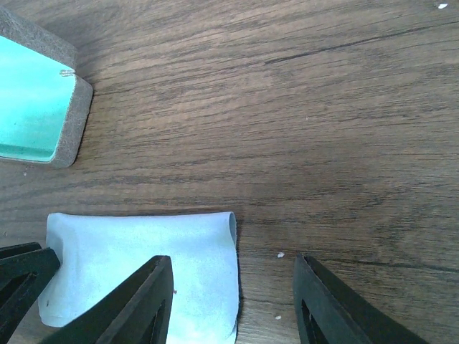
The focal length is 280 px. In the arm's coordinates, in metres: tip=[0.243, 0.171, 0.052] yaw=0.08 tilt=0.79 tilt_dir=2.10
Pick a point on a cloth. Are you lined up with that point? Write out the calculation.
Cloth: pixel (99, 250)
Going straight down, the gripper lands at: (267, 265)
Offset right in the image: about -0.107 m
Offset up in the image: about 0.005 m
Image right, in the arm's axes = (cos(yaw), sin(yaw)) = (cos(0.08), sin(0.08)) = (0.997, 0.080)
Image up, in the arm's axes = (-sin(yaw), cos(yaw)) = (-0.080, 0.997)
Move = offset right * image right + offset up * image up = -0.107 * (0.997, 0.080) + 0.005 * (-0.080, 0.997) = (-0.107, -0.004) m
Goal = tip + move = (0.243, 0.171) + (-0.107, -0.004) = (0.136, 0.167) m
Distance to move = sqrt((-0.107)^2 + (-0.004)^2) = 0.107 m
Lined up (within 0.02 m)? 0.107 >= 0.02, so no
